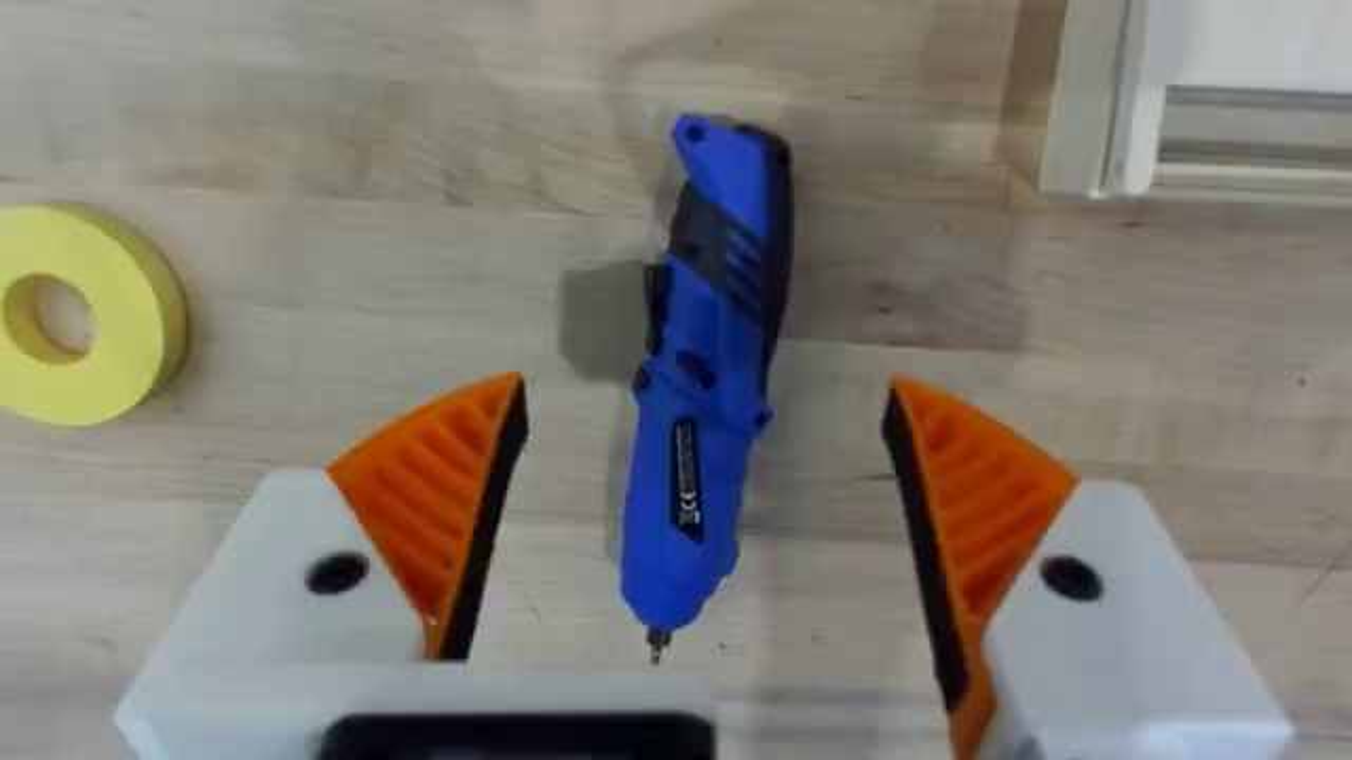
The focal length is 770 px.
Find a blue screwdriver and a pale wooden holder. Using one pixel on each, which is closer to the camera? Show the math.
Blue screwdriver: pixel (708, 402), depth ≈ 29.5 cm
Pale wooden holder: pixel (1184, 96), depth ≈ 25.0 cm
Depths: 25.0 < 29.5
Answer: pale wooden holder
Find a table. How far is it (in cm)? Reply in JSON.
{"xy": [317, 106], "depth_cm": 30.7}
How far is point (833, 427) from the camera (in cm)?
33.7
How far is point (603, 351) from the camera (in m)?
0.330
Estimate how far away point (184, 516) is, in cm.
34.6
